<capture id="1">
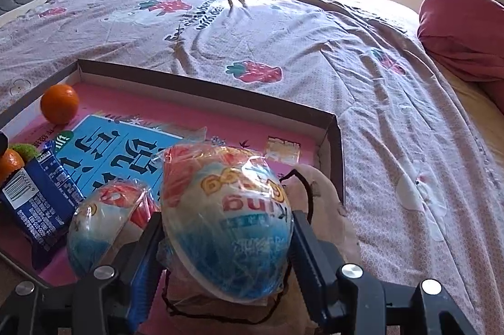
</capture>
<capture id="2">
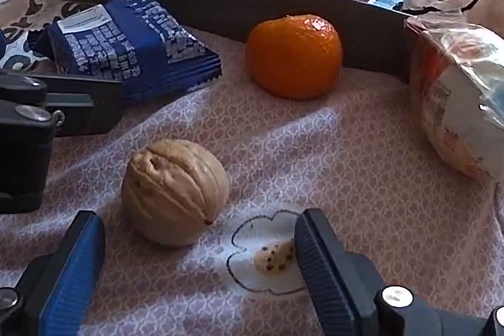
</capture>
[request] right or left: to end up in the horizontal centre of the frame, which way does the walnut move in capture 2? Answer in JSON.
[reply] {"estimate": "right"}
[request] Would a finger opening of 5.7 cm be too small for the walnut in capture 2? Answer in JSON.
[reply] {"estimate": false}
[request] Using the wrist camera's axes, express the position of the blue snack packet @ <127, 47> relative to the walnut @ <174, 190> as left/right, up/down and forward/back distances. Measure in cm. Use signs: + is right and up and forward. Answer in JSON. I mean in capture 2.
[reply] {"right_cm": -2, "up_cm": 5, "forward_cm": 4}
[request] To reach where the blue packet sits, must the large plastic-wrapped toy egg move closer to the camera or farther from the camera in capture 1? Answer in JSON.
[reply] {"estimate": "farther"}
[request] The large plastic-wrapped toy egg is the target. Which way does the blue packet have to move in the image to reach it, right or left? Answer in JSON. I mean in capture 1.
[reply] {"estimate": "right"}
